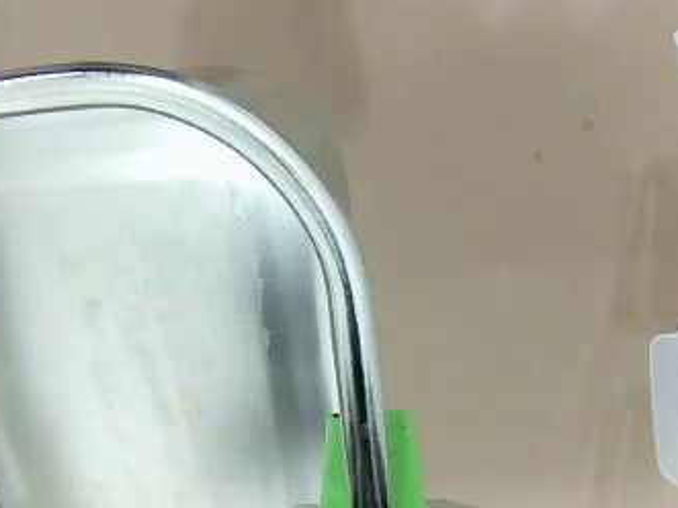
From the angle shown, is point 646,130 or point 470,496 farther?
point 470,496

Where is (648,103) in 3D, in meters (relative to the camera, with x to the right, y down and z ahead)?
(0.137, -0.068, 0.310)

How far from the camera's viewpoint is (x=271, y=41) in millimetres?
334

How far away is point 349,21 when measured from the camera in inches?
12.79

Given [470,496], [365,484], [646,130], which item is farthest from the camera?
[470,496]

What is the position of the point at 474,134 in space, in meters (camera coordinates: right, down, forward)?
(0.061, -0.054, 0.331)

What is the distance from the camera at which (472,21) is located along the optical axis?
0.315 metres

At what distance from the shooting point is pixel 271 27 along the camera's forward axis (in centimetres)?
33.2

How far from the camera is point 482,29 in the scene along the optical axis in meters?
0.315

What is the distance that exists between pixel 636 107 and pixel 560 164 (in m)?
0.044

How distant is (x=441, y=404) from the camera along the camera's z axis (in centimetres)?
38.0

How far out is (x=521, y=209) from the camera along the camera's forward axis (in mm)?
338

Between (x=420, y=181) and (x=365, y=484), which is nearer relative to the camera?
(x=365, y=484)

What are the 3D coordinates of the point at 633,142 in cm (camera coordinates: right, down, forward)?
(13.2, -5.1, 31.7)

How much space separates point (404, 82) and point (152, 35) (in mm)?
123

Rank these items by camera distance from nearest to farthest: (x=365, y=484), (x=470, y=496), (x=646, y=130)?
(x=365, y=484) → (x=646, y=130) → (x=470, y=496)

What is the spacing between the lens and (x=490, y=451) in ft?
1.261

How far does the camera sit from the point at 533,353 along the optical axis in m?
0.361

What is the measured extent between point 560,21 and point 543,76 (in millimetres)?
26

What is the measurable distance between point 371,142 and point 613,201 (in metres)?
0.115

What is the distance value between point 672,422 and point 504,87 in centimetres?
16.1

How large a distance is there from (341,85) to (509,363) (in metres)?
0.159
